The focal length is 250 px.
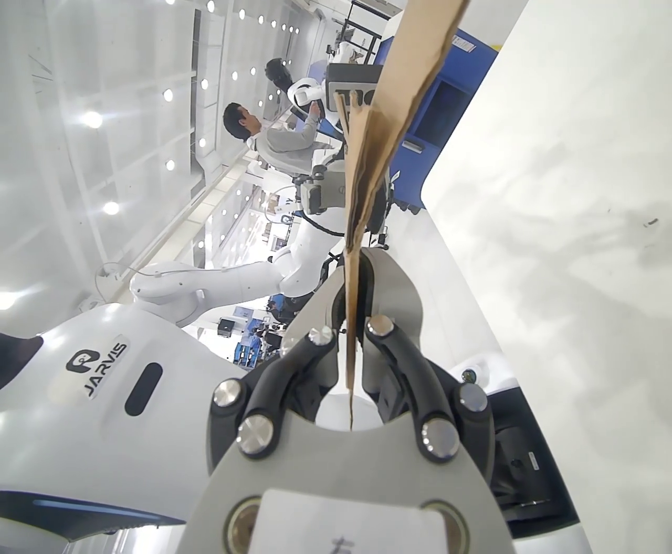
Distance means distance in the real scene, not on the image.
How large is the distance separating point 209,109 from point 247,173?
150.5cm

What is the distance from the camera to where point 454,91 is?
1077 millimetres

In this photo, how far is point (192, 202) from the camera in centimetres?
537.2

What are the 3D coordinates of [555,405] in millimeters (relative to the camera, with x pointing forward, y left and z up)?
(257, -214, -152)

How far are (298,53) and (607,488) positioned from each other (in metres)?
8.321

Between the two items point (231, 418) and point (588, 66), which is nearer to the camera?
point (231, 418)

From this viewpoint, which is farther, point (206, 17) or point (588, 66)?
point (206, 17)

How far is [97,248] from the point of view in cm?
359.0

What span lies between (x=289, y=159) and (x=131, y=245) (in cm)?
435.0

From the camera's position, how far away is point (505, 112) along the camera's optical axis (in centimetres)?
45.3

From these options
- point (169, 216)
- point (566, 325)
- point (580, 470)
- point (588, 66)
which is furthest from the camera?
point (169, 216)

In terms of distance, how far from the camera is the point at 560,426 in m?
0.245

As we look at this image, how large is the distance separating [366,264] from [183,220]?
20.441 ft

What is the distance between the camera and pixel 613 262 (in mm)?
246

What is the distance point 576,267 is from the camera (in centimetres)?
27.8

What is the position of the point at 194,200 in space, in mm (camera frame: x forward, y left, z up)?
(5405, 3484, 1373)

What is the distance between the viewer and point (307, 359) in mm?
78
